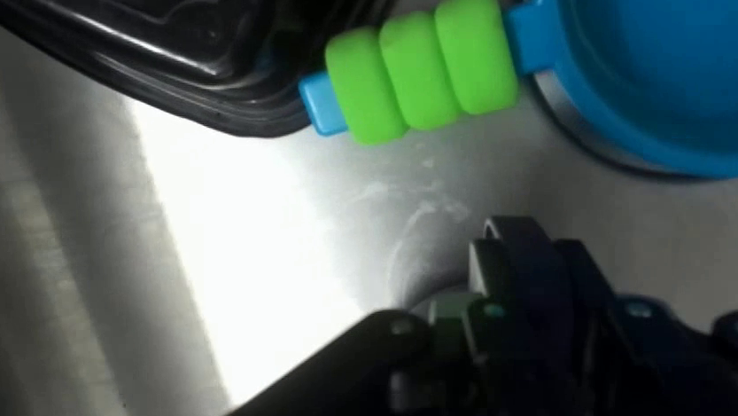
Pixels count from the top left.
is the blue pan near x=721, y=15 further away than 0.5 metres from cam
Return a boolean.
False

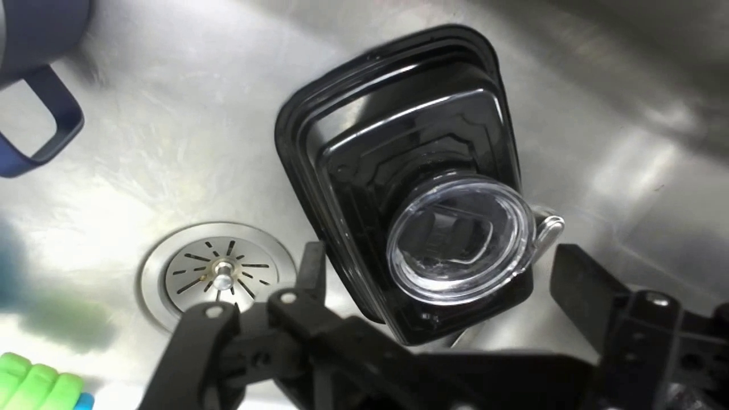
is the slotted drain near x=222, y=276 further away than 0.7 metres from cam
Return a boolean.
False

